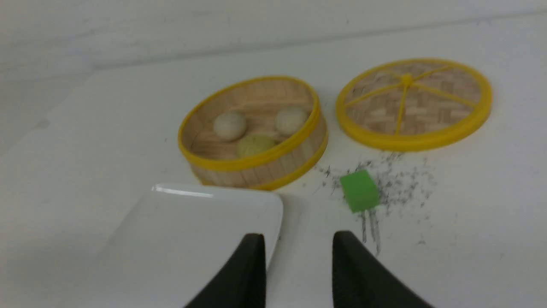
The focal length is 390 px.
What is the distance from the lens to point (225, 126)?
0.588m

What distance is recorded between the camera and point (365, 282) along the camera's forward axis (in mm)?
85

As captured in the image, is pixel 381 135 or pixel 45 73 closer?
pixel 381 135

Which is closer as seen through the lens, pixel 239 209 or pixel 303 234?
pixel 303 234

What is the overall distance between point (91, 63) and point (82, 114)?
27.1cm

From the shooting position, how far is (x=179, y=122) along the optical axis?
75.6 cm

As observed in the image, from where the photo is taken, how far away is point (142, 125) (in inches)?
30.98

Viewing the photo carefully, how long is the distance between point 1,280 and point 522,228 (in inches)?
26.56

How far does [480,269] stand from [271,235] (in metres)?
0.221

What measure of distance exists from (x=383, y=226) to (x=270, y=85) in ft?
1.066

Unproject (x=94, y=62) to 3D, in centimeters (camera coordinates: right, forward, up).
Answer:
(-53.2, 110.7, 28.0)

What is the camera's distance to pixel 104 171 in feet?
2.282

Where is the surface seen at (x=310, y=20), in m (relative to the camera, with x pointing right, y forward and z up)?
(0.061, 0.835, 0.301)

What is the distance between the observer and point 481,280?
1.197ft

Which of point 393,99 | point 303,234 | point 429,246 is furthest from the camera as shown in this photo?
point 393,99

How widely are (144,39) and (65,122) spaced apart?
28.2cm

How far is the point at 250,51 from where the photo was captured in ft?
3.004

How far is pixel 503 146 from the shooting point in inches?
18.83

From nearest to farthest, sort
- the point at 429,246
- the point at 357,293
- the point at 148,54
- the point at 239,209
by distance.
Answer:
the point at 357,293 → the point at 429,246 → the point at 239,209 → the point at 148,54

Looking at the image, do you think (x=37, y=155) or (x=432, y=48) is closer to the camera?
(x=432, y=48)

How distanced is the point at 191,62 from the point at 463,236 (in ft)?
2.516

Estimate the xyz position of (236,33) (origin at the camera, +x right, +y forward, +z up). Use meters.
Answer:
(-0.107, 0.909, 0.299)

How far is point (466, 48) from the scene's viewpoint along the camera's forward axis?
66.5 cm
